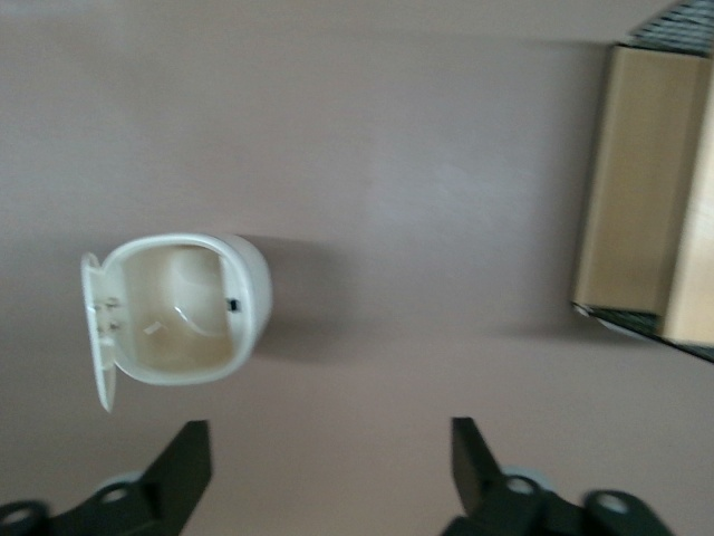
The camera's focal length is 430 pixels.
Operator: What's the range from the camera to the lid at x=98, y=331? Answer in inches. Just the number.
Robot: 14.3
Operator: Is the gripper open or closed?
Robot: The gripper is open.
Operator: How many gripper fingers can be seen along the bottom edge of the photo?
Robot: Two gripper fingers can be seen.
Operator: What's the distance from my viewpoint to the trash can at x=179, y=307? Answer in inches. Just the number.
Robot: 18.1
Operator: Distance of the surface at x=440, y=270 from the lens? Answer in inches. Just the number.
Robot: 19.9
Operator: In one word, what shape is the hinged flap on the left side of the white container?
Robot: Semicircular
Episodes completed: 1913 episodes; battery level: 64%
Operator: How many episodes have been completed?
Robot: 1913 episodes
